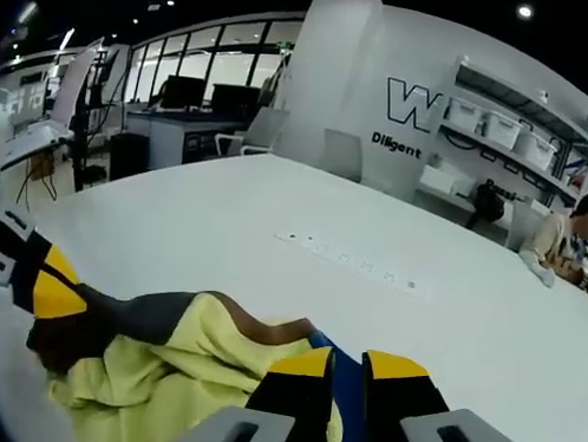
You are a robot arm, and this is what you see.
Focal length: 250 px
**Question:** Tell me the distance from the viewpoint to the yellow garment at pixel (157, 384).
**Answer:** 5.0 in

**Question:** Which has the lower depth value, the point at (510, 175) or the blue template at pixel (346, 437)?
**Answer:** the blue template at pixel (346, 437)

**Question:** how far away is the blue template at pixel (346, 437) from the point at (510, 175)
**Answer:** 108.8 in

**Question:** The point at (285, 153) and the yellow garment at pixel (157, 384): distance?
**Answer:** 106.2 in

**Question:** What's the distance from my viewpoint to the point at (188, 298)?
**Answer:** 6.5 in

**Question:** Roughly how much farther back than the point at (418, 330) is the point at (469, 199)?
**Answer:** 57.9 in

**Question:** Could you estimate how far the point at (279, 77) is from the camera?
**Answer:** 89.8 in

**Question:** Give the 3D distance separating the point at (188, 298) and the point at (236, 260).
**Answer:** 7.5 in

